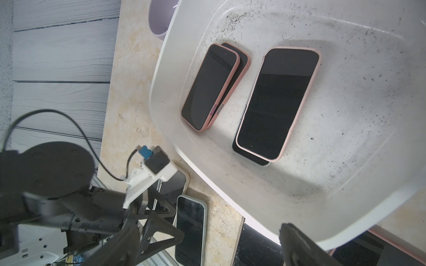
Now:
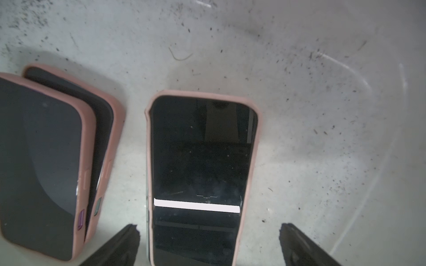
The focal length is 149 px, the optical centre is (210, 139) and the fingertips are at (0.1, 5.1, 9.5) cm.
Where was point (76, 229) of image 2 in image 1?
[209, 114]
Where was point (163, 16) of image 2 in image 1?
[283, 21]
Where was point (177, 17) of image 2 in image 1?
[290, 21]
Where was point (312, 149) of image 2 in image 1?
[359, 90]
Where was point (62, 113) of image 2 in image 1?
[230, 57]
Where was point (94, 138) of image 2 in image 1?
[235, 71]
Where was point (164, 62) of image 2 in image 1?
[277, 41]
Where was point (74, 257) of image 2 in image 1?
[201, 129]
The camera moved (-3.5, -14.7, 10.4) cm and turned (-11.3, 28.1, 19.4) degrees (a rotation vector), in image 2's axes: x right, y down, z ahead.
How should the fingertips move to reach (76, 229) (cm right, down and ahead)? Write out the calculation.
Match in image 1: (209, 114)
Lens distortion: small
Corrected for the turn = (209, 114) rotated by (11.3, -28.1, -19.4) degrees = (111, 92)
Parallax in y = 92 - 229 = -137 px
Pixels from centre = 92 - 139 = -47 px
Depth = (focal length * move down - pixels from centre * move ahead) / parallax = (149 * (-14.7) - (-47) * 10.4) / (-137) = (-2190.3 - (-488.8)) / (-137) = -1701.5 / (-137) = 12.4 cm
Right of the camera ≈ -11.2 cm
Down from the camera ≈ 7.0 cm
From the fingertips = (right, down, depth) - fingertips = (-11.2, 7.0, 12.4) - (0.1, 5.1, 9.5) = (-11.3, 1.9, 2.9) cm
Between the fingers? no
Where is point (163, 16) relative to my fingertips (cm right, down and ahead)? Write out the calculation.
Match in image 1: (283, 21)
Lens distortion: small, but non-square pixels can throw off triangulation
Depth ≈ 10.1 cm
Right of the camera ≈ -3.2 cm
Down from the camera ≈ -7.8 cm
From the fingertips = (right, down, depth) - fingertips = (-3.2, -7.8, 10.1) - (0.1, 5.1, 9.5) = (-3.3, -12.9, 0.6) cm
Between the fingers? no
